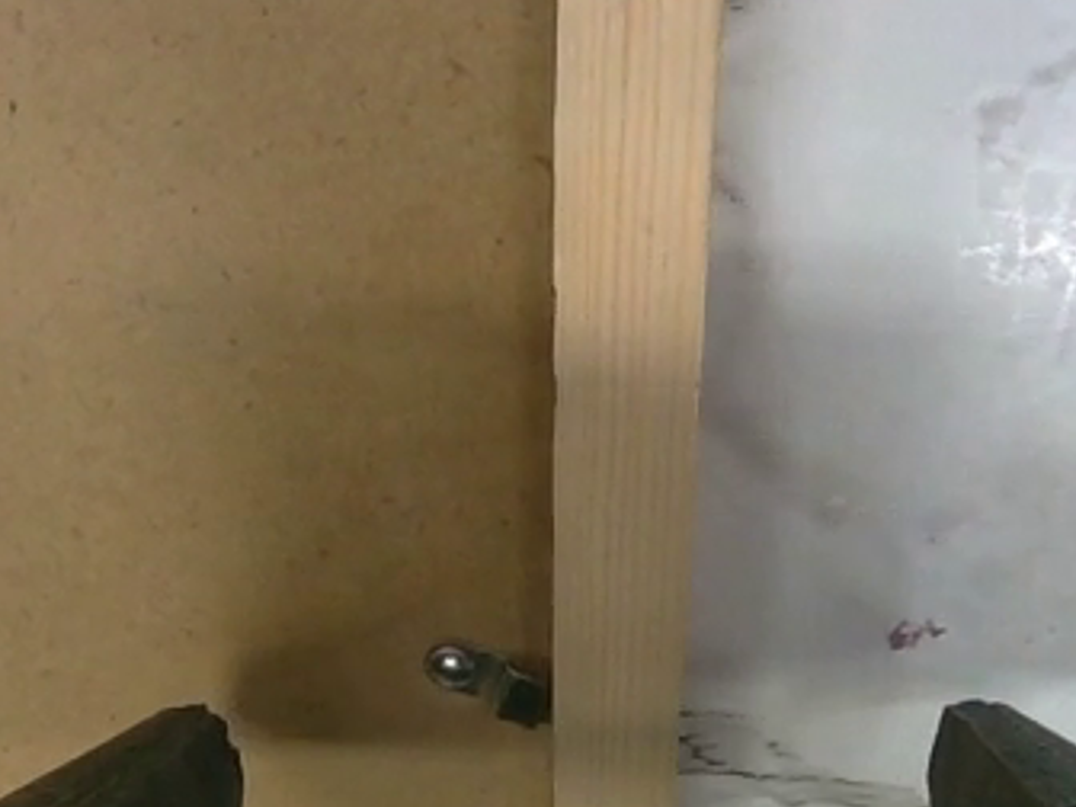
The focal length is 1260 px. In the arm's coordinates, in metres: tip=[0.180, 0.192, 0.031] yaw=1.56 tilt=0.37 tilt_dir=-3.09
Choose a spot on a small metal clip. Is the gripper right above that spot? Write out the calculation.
Small metal clip: at (469, 670)
Going straight down, the gripper lands at: (584, 740)
Error right in the image ≈ -0.015 m
Error up in the image ≈ 0.004 m
Image right, in the arm's axes = (cos(yaw), sin(yaw)) = (cos(1.56), sin(1.56)) = (0.011, 1.000)
Image up, in the arm's axes = (-sin(yaw), cos(yaw)) = (-1.000, 0.011)
Move = error right · image right + error up · image up = -0.015 · (0.011, 1.000) + 0.004 · (-1.000, 0.011) = (-0.004, -0.015) m
New position = tip + move = (0.180, 0.192) + (-0.004, -0.015) = (0.176, 0.177) m
Distance to move = √((-0.004)² + (-0.015)²) = 0.016 m
Lined up (within 0.02 m)? 0.016 < 0.02, so yes
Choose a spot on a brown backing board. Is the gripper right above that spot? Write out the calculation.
Brown backing board: at (75, 270)
Going straight down, the gripper lands at: (584, 740)
Error right in the image ≈ -0.055 m
Error up in the image ≈ 0.053 m
Image right, in the arm's axes = (cos(yaw), sin(yaw)) = (cos(1.56), sin(1.56)) = (0.011, 1.000)
Image up, in the arm's axes = (-sin(yaw), cos(yaw)) = (-1.000, 0.011)
Move = error right · image right + error up · image up = -0.055 · (0.011, 1.000) + 0.053 · (-1.000, 0.011) = (-0.054, -0.054) m
New position = tip + move = (0.180, 0.192) + (-0.054, -0.054) = (0.126, 0.138) m
Distance to move = √((-0.054)² + (-0.054)²) = 0.076 m
Lined up (within 0.02 m)? 0.076 ≥ 0.02, so no
